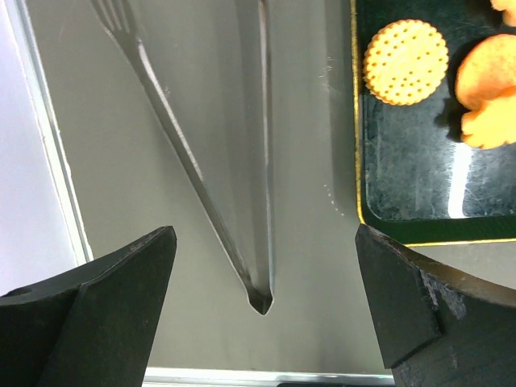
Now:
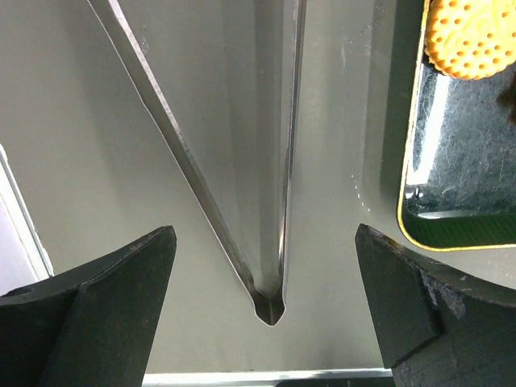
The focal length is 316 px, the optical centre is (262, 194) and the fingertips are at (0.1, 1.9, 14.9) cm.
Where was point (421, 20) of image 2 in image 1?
[352, 65]
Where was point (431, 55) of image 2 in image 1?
[371, 88]
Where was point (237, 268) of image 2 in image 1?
[235, 264]
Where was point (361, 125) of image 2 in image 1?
[327, 143]
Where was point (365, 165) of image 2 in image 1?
[334, 176]
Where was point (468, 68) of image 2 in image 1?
[399, 97]
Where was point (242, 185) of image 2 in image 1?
[237, 192]
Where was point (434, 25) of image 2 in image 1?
[367, 67]
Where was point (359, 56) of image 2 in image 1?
[319, 92]
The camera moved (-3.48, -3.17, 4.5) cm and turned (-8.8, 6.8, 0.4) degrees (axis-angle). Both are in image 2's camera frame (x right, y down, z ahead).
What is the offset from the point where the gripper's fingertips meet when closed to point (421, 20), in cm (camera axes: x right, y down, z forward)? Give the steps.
Same point in image 1: (352, 65)
Lens distortion: small
Without the rotation = (352, 65) rotated by (8.8, -6.8, -0.4) degrees = (317, 8)
Disparity in x = 317 - 421 = -104 px
Pixels from centre = 317 - 262 = 55 px
Depth = (focal length * move right - pixels from centre * move ahead) / disparity = (316 * (-3.48) - 55 * 4.5) / (-104) = (-1099.68 - 247.5) / (-104) = -1347.18 / (-104) = 13.0 cm
Right of the camera = (x - centre x) * depth / focal length = (421 - 262) * 13.0 / 316 = 6.5 cm
Down from the camera = (y - centre y) * depth / focal length = (20 - 194) * 13.0 / 316 = -7.2 cm
From the fingertips = (right, down, depth) - fingertips = (6.5, -7.2, 13.0) - (0.1, 1.9, 14.9) = (6.4, -9.1, -1.9) cm
Would the fingertips close on that exact spot? no
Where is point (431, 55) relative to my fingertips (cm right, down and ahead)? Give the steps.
Same point in image 1: (371, 88)
Lens distortion: small
Without the rotation = (371, 88) rotated by (8.8, -6.8, -0.4) degrees = (335, 35)
Disparity in x = 335 - 431 = -96 px
Pixels from centre = 335 - 262 = 73 px
Depth = (focal length * move right - pixels from centre * move ahead) / disparity = (316 * (-3.48) - 73 * 4.5) / (-96) = (-1099.68 - 328.5) / (-96) = -1428.18 / (-96) = 14.9 cm
Right of the camera = (x - centre x) * depth / focal length = (431 - 262) * 14.9 / 316 = 8.0 cm
Down from the camera = (y - centre y) * depth / focal length = (55 - 194) * 14.9 / 316 = -6.6 cm
From the fingertips = (right, down, depth) - fingertips = (8.0, -6.6, 14.9) - (0.1, 1.9, 14.9) = (7.9, -8.5, 0.0) cm
Would the fingertips close on that exact spot? no
